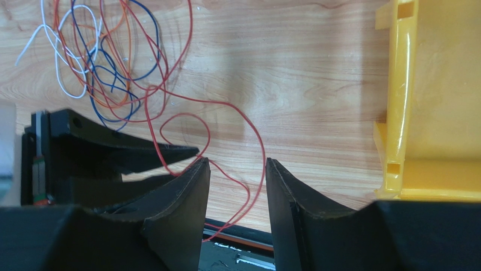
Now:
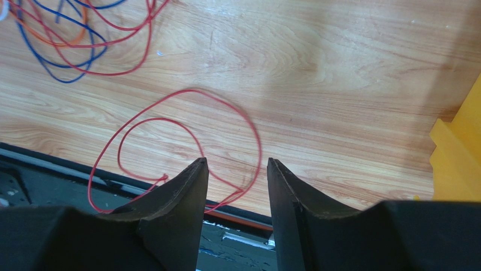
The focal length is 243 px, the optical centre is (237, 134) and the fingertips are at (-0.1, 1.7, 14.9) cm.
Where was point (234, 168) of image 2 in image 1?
[235, 187]
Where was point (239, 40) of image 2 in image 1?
[221, 86]
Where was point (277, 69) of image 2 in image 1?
[249, 102]
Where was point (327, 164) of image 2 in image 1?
[305, 174]
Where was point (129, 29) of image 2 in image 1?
[152, 89]
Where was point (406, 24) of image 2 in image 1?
[325, 58]
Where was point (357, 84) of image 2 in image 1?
[307, 104]
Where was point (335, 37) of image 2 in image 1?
[281, 73]
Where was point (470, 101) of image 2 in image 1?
[389, 104]
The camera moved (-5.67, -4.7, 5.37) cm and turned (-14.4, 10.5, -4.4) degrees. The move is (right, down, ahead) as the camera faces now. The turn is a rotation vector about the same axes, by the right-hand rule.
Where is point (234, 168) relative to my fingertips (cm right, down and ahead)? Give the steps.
In image 1: (235, 187)
Lens distortion: small
Corrected for the turn = (235, 187) rotated by (14.4, -10.5, 4.4) degrees = (189, 123)
Parallax in x = 189 - 234 = -45 px
Pixels from centre = 189 - 237 = -48 px
Depth = (focal length · move right - pixels from centre · move ahead) / parallax = (243 · (-5.67) - (-48) · 5.37) / (-45) = (-1377.81 - (-257.76)) / (-45) = -1120.05 / (-45) = 24.9 cm
Right of the camera = (x - centre x) · depth / focal length = (234 - 237) · 24.9 / 243 = -0.3 cm
Down from the camera = (y - centre y) · depth / focal length = (168 - 134) · 24.9 / 243 = 3.5 cm
Offset = (right, down, depth) - fingertips = (-0.3, 3.5, 24.9) - (-0.1, 1.7, 14.9) = (-0.2, 1.8, 10.0) cm
Between the fingers? no
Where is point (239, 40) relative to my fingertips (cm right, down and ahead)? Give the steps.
In image 1: (221, 86)
Lens distortion: small
Corrected for the turn = (221, 86) rotated by (14.4, -10.5, 4.4) degrees = (178, 12)
Parallax in x = 178 - 239 = -61 px
Pixels from centre = 178 - 237 = -59 px
Depth = (focal length · move right - pixels from centre · move ahead) / parallax = (243 · (-5.67) - (-59) · 5.37) / (-61) = (-1377.81 - (-316.83)) / (-61) = -1060.98 / (-61) = 17.4 cm
Right of the camera = (x - centre x) · depth / focal length = (239 - 237) · 17.4 / 243 = 0.1 cm
Down from the camera = (y - centre y) · depth / focal length = (40 - 134) · 17.4 / 243 = -6.7 cm
Offset = (right, down, depth) - fingertips = (0.1, -6.7, 17.4) - (-0.1, 1.7, 14.9) = (0.2, -8.4, 2.5) cm
Between the fingers? no
